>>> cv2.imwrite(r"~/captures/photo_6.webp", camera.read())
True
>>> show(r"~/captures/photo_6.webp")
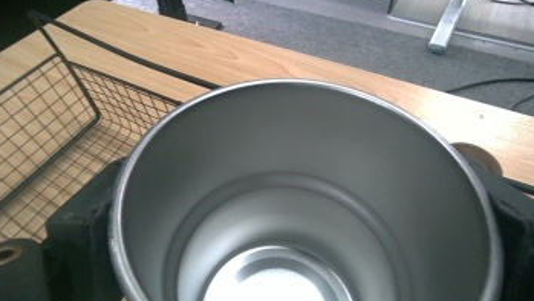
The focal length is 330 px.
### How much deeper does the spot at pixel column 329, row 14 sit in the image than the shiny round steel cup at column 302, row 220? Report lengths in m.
About 1.600 m.

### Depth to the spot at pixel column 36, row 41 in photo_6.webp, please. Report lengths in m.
About 0.437 m from the camera.

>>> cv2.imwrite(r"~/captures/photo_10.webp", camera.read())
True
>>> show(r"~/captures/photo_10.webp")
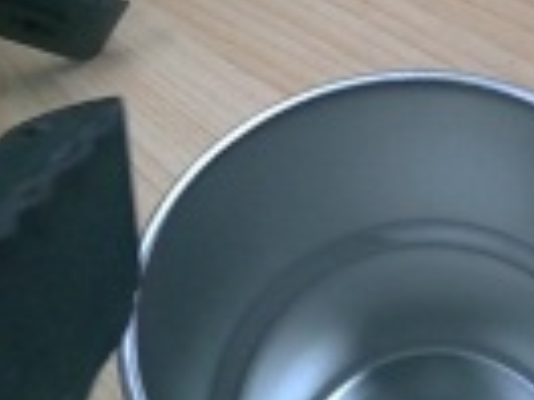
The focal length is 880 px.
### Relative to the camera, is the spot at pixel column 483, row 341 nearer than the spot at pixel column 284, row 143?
no

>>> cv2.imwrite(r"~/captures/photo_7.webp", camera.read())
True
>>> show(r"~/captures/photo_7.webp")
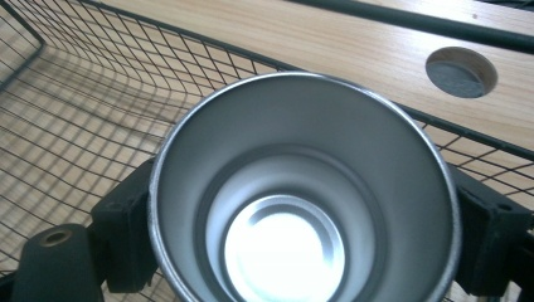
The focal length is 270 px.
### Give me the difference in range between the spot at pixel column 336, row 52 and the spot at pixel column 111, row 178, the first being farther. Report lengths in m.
Roughly 0.036 m.

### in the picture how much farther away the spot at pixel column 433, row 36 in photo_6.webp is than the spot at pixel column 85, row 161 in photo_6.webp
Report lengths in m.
Something like 1.154 m.

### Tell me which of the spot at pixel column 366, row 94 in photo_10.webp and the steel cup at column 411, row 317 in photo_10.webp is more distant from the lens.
The steel cup at column 411, row 317 in photo_10.webp is further away.

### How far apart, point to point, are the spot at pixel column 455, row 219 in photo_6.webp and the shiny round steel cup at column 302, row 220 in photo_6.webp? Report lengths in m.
Somewhere around 0.051 m.

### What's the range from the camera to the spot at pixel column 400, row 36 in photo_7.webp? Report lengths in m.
Roughly 0.224 m from the viewpoint.

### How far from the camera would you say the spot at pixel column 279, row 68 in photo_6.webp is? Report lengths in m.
Somewhere near 0.379 m.

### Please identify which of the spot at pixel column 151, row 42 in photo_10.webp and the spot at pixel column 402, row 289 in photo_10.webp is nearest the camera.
It looks like the spot at pixel column 402, row 289 in photo_10.webp is nearer.

